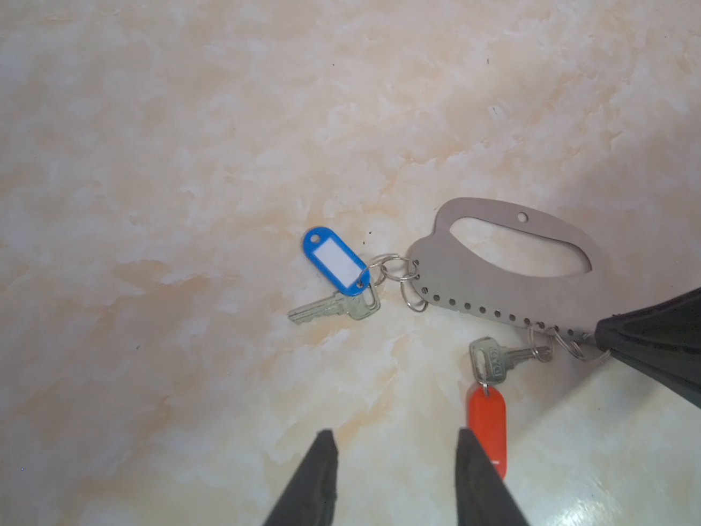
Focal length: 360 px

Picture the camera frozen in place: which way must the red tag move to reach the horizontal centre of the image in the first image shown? left
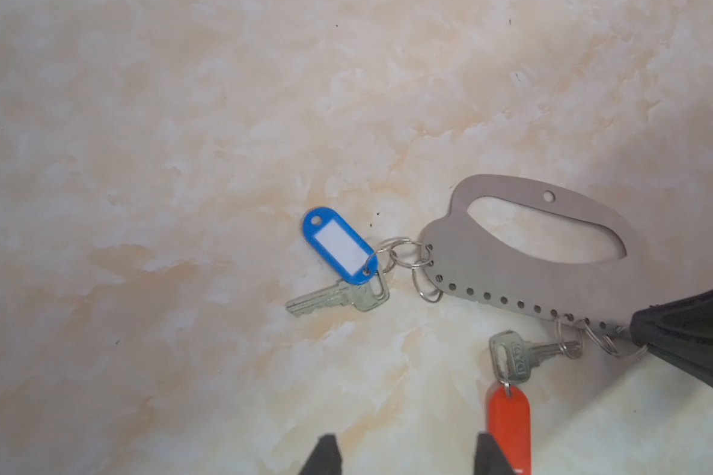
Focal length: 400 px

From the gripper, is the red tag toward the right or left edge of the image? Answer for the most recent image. right
